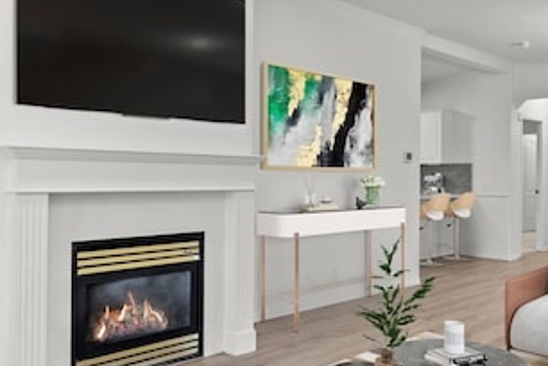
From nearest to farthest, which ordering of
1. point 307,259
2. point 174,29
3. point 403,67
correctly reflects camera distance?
point 174,29, point 307,259, point 403,67

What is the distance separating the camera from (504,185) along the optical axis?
8.38 m

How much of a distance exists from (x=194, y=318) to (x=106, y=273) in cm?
74

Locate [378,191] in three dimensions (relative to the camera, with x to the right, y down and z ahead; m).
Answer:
(0.98, 0.07, 5.61)

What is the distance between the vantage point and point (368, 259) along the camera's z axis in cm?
588

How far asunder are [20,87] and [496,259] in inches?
283

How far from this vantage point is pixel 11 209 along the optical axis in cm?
300

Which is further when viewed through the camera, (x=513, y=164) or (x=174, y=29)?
(x=513, y=164)

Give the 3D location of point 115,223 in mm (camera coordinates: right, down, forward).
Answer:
(-947, 240, 3539)

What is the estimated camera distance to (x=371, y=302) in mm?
5674

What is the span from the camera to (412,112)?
6.44m

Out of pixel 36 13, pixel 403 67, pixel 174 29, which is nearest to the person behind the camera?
pixel 36 13

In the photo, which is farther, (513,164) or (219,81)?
(513,164)

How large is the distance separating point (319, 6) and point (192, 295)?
112 inches

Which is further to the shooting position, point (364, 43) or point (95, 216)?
point (364, 43)

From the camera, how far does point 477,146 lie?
8.70m

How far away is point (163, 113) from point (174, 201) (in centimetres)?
58

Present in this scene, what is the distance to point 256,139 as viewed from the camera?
4.82m

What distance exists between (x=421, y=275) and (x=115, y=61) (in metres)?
5.17

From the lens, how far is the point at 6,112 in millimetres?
3038

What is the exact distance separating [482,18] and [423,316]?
3.04m

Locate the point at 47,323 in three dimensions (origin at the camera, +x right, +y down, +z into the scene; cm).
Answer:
(-123, 76, 322)

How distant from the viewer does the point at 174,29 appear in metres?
3.71
